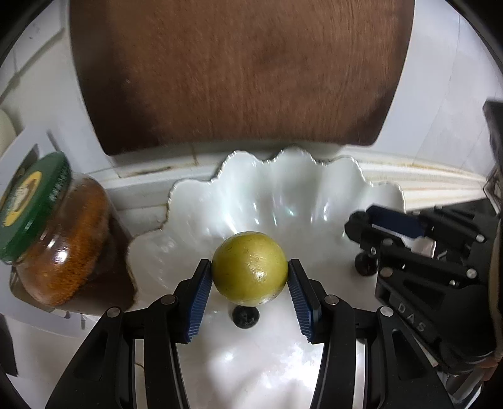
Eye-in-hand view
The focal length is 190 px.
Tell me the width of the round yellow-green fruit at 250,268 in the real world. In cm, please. My estimate is 4.3 cm.
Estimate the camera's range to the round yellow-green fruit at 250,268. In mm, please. It's roughly 98 mm from the lens.
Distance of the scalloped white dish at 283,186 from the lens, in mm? Estimated at 190 mm.
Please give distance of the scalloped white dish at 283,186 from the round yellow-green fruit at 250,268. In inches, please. Somewhere around 4.5 in.
